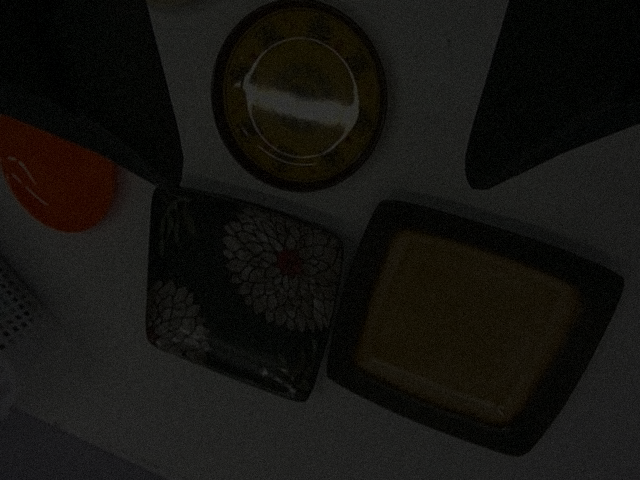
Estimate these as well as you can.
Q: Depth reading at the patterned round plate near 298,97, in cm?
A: 38.4cm
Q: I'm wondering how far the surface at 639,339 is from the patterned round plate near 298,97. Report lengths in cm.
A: 32.9cm
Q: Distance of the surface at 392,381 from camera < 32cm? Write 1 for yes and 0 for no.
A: 0
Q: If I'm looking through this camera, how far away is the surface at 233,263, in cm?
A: 45.3cm
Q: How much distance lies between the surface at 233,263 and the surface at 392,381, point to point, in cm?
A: 18.3cm
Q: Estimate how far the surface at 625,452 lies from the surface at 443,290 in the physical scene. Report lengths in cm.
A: 21.0cm
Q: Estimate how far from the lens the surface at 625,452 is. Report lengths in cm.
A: 40.8cm
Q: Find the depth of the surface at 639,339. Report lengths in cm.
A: 37.2cm
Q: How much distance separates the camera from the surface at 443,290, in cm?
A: 40.0cm
